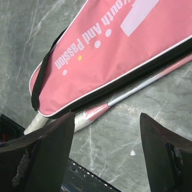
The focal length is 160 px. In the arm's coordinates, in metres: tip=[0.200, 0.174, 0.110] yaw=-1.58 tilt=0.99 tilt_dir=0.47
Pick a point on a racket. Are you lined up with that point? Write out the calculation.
Racket: pixel (142, 86)
Where the gripper would land if lowered vertically: (150, 107)
Error right in the picture ≈ -0.006 m
Error up in the picture ≈ 0.030 m
Picture right, in the arm's axes = (cos(yaw), sin(yaw)) = (cos(-1.58), sin(-1.58)) = (-0.009, -1.000)
Picture up, in the arm's axes = (-sin(yaw), cos(yaw)) = (1.000, -0.009)
Move = error right × picture right + error up × picture up = -0.006 × (-0.009, -1.000) + 0.030 × (1.000, -0.009) = (0.030, 0.006) m
Target = tip + move = (0.200, 0.174) + (0.030, 0.006) = (0.230, 0.180) m
Length of the move = √(0.030² + 0.006²) = 0.031 m
Lined up (within 0.02 m)? 0.031 ≥ 0.02, so no
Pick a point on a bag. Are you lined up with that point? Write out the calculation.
Bag: pixel (142, 43)
Where the gripper would land if lowered vertically: (150, 107)
Error right in the picture ≈ 0.003 m
Error up in the picture ≈ 0.081 m
Picture right, in the arm's axes = (cos(yaw), sin(yaw)) = (cos(-1.58), sin(-1.58)) = (-0.009, -1.000)
Picture up, in the arm's axes = (-sin(yaw), cos(yaw)) = (1.000, -0.009)
Move = error right × picture right + error up × picture up = 0.003 × (-0.009, -1.000) + 0.081 × (1.000, -0.009) = (0.081, -0.004) m
Target = tip + move = (0.200, 0.174) + (0.081, -0.004) = (0.281, 0.170) m
Length of the move = √(0.081² + (-0.004)²) = 0.081 m
Lined up (within 0.02 m)? 0.081 ≥ 0.02, so no
